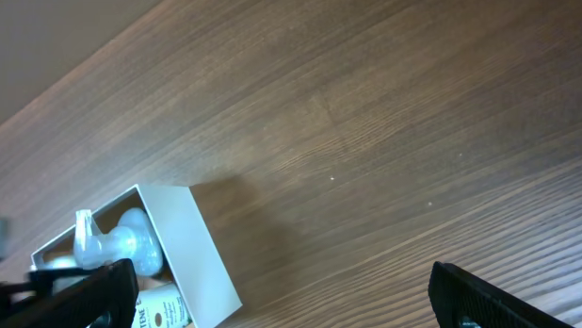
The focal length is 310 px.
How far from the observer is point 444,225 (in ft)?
1.163

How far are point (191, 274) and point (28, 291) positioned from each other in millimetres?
146

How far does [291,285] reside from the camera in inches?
15.52

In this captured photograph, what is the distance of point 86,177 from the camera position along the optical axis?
0.508 meters

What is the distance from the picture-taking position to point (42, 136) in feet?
1.793

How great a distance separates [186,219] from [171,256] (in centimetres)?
7.3

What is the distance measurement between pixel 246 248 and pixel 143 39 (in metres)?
0.385

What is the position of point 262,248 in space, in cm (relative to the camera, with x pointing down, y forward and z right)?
(11.3, 41.1, -3.8)

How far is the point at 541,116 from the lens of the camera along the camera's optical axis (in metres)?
0.340

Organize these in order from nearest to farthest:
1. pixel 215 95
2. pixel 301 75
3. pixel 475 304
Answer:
pixel 475 304 → pixel 301 75 → pixel 215 95

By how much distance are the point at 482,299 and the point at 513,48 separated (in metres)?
0.396

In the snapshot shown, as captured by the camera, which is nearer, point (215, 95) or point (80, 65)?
point (215, 95)

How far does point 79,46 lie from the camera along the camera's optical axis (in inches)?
20.18

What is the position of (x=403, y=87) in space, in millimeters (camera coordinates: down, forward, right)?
(-97, 385, 142)

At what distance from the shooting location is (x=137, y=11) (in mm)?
505

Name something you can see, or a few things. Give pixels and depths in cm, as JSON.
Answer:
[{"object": "pump bottle", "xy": [116, 244], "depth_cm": 30.7}]

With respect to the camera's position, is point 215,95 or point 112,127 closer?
point 215,95

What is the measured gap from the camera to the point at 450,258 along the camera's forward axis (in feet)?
1.144
